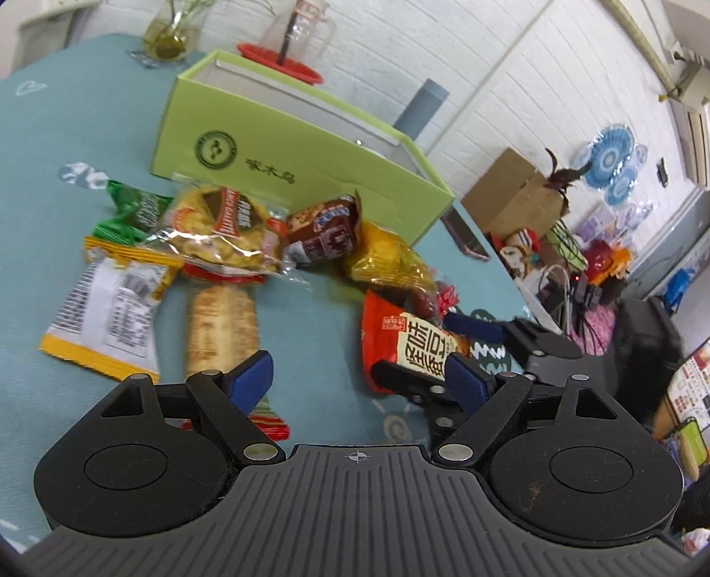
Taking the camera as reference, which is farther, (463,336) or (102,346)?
(463,336)

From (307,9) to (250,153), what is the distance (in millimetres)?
444

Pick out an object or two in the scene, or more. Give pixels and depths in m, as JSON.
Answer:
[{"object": "cracker packet", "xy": [222, 328], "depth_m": 0.166}, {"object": "brown packet", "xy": [324, 231], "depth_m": 0.245}, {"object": "white-backed yellow packet", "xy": [111, 306], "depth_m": 0.127}, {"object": "green box", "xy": [306, 164], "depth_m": 0.270}]

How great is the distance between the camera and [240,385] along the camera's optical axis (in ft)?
0.342

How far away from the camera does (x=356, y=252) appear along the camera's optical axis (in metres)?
0.254

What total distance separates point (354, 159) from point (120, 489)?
27.7cm

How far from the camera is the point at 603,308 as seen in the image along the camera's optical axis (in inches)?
63.19

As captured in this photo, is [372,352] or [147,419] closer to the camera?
[147,419]

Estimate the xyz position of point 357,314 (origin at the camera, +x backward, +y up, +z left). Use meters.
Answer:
(-0.270, -0.030, 0.004)

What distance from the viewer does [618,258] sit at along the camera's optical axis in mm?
1385

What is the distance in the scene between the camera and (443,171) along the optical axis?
93.4 cm

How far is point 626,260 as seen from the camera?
137.9cm

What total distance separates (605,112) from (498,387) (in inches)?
49.83

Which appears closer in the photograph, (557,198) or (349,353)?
(349,353)

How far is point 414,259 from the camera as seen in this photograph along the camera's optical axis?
269 millimetres

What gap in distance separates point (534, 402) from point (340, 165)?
0.804 feet

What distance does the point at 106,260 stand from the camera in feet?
0.447

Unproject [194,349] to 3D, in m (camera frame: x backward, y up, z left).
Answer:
(-0.151, -0.036, 0.085)
